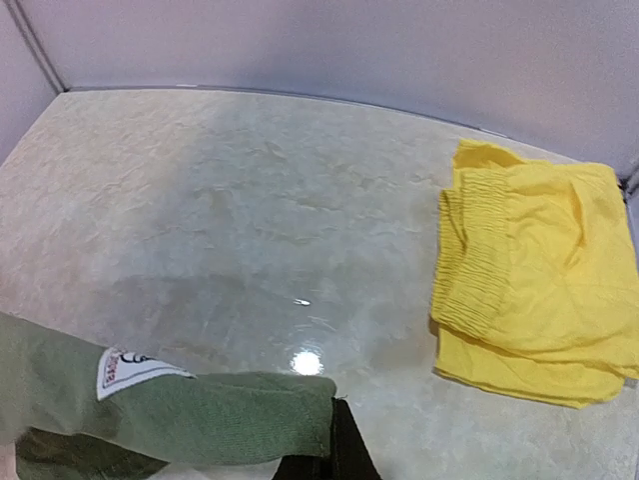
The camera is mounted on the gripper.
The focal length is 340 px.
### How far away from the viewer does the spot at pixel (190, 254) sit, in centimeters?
Close to 35.6 centimeters.

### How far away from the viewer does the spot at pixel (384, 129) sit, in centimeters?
Close to 44.0 centimeters.

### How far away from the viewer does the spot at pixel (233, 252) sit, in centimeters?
Close to 35.6 centimeters.

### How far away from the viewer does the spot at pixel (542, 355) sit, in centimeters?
Close to 26.0 centimeters.

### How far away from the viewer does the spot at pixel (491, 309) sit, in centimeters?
Close to 26.7 centimeters.

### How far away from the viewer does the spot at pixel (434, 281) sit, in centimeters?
Close to 33.1 centimeters.

